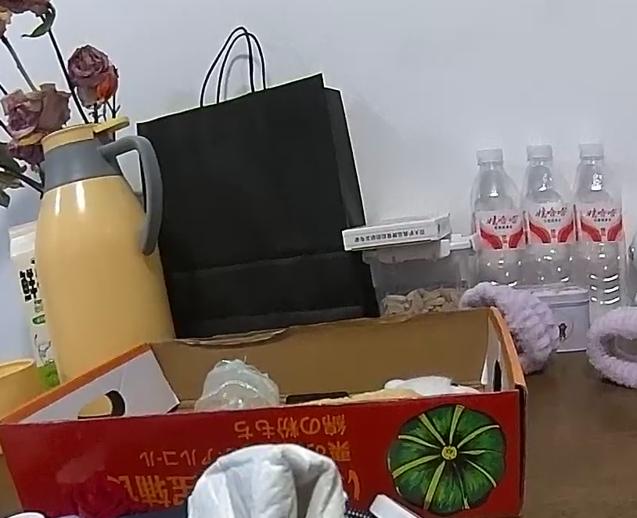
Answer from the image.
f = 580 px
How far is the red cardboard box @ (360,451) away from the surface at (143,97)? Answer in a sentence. A straight line from the red cardboard box @ (360,451) to the surface at (143,97) would be 0.691 metres long.
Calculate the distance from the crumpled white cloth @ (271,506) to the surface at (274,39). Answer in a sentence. Going straight from the crumpled white cloth @ (271,506) to the surface at (274,39) covers 0.737 metres.
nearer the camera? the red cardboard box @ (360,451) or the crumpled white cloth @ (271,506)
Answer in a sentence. In this photo, of the red cardboard box @ (360,451) and the crumpled white cloth @ (271,506), the one closer to the camera is the crumpled white cloth.
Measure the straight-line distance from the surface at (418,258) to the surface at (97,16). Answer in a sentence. Going straight from the surface at (418,258) to the surface at (97,16) covers 0.629 metres.
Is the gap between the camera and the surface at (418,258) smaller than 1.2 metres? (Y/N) Y
